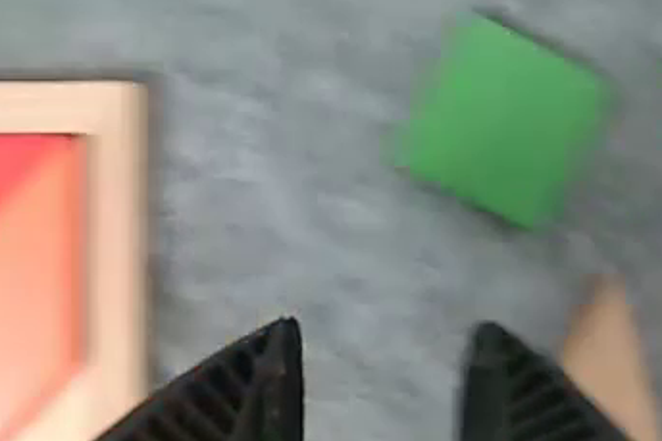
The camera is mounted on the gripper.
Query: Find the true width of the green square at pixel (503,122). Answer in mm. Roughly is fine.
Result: 38
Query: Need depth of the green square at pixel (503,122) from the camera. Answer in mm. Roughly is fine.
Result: 187
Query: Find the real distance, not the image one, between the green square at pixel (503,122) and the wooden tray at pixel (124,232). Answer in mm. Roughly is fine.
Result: 83
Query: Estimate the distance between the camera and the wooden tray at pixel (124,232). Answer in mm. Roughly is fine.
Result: 180
